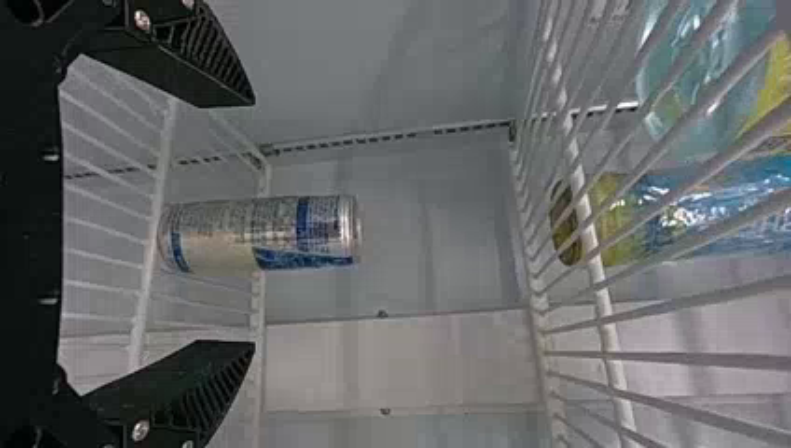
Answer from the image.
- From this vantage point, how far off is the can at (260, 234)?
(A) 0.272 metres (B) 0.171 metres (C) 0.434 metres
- (A) 0.272 metres
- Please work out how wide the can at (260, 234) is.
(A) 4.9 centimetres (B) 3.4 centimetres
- (A) 4.9 centimetres
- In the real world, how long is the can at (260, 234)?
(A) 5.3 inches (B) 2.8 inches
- (A) 5.3 inches
